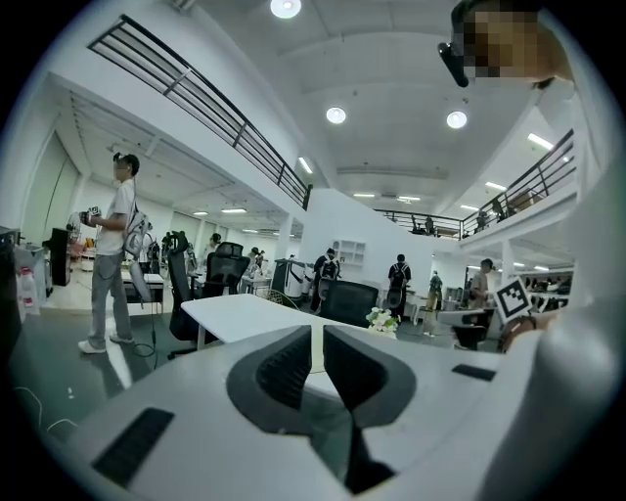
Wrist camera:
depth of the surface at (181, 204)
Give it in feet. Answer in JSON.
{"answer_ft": 14}
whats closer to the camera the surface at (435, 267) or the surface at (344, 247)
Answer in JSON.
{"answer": "surface at (344, 247)"}
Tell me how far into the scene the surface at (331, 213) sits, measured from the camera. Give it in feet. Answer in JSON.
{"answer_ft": 15}
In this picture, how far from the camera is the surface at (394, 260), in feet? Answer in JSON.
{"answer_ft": 12}
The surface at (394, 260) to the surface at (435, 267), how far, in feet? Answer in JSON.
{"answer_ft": 11}
